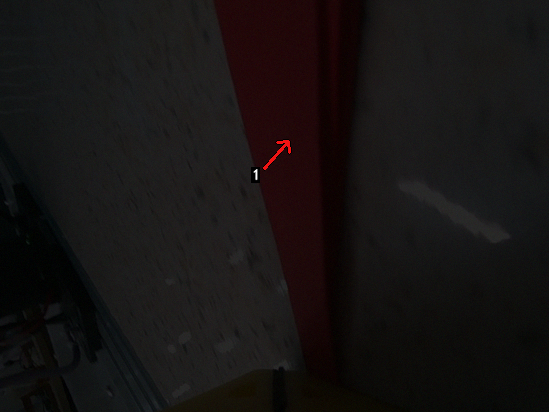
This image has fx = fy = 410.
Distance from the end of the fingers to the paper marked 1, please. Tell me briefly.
2.2 inches from the fingertips.

